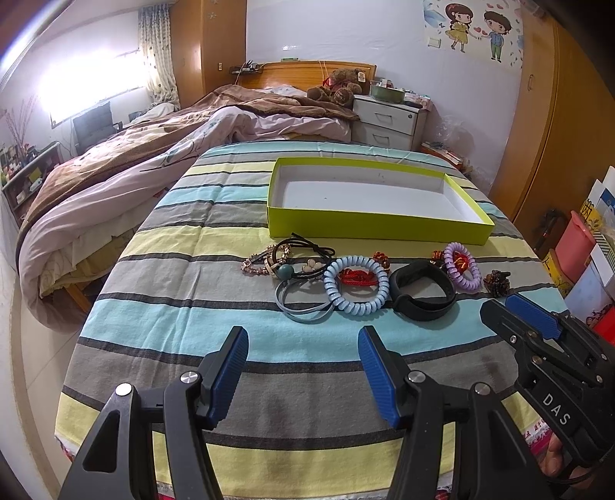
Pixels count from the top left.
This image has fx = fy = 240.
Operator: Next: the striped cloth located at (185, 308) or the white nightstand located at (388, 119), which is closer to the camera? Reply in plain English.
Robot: Comparing the striped cloth located at (185, 308) with the white nightstand located at (388, 119), the nearer to the camera is the striped cloth.
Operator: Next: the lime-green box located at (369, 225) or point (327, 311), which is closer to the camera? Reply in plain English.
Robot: Comparing the lime-green box located at (369, 225) with point (327, 311), the nearer to the camera is point (327, 311).
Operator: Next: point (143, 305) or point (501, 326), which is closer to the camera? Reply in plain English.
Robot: Comparing point (143, 305) with point (501, 326), the nearer to the camera is point (501, 326).
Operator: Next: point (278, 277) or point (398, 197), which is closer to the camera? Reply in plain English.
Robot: Comparing point (278, 277) with point (398, 197), the nearer to the camera is point (278, 277).
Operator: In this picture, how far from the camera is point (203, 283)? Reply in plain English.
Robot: In this image, the depth of point (203, 283) is roughly 8 inches.
